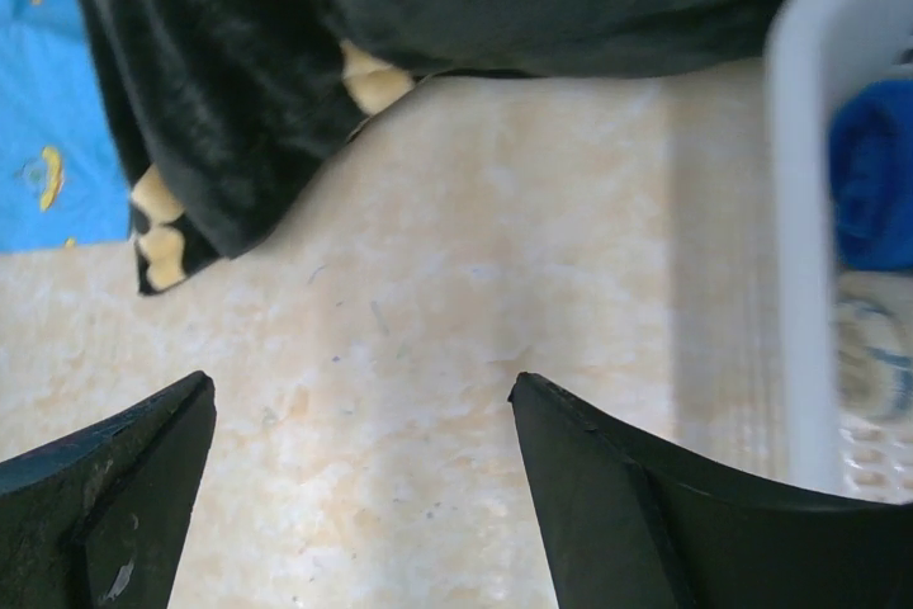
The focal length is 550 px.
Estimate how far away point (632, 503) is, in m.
0.083
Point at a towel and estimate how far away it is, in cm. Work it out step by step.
Location: (876, 121)
Endpoints: (874, 84), (874, 269)
Apparent size = 269 − 84 = 185 px
True size ≈ 6.9 cm
Depth = focal length × true size ÷ apparent size = 550 × 6.9 ÷ 185 = 20.5 cm
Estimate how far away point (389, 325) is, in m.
0.339
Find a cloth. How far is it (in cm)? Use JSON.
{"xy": [3, 66], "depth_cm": 46.4}
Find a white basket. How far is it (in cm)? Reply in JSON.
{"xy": [842, 41], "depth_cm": 18.5}
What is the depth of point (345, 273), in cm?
35.6
